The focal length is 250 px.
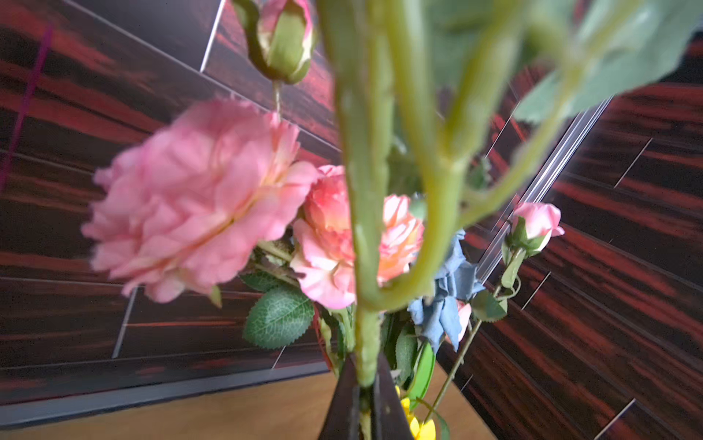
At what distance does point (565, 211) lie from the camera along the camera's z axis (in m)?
0.61

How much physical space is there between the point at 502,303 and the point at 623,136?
0.59m

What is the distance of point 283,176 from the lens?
0.08m

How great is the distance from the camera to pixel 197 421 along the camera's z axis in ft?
1.07

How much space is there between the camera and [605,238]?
54.7cm

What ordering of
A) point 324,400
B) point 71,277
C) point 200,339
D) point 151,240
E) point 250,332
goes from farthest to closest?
point 324,400, point 200,339, point 71,277, point 250,332, point 151,240

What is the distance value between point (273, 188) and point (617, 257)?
73.5 centimetres

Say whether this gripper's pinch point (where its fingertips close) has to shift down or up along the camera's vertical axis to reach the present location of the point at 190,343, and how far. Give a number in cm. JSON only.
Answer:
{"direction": "down", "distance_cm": 10.6}

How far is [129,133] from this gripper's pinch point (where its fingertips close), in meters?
0.26

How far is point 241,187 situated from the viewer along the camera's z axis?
7.3 centimetres

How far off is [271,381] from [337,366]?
0.36 metres

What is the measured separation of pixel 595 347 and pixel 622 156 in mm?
400

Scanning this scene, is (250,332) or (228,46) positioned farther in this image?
(228,46)

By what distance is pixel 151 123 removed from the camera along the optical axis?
214mm

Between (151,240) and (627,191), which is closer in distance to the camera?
(151,240)

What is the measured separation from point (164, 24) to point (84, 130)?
0.10 m

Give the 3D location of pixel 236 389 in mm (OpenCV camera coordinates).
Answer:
(-196, 248, 389)

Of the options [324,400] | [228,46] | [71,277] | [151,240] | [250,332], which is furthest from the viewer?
[324,400]

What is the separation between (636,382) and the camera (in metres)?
0.47

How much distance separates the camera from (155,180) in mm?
68

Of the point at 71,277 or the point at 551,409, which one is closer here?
the point at 71,277

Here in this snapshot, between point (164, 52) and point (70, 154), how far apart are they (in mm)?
109

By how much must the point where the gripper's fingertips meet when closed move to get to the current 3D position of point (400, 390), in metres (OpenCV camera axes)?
(0.038, 0.094, 0.132)

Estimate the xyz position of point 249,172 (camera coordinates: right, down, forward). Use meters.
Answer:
(-0.033, -0.014, 0.074)

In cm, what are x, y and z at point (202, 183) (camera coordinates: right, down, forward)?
(-4.5, -1.1, 7.0)

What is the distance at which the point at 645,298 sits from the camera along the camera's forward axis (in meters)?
0.48

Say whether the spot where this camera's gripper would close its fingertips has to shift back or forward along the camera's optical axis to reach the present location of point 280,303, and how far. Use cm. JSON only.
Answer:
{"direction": "forward", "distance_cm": 4.4}
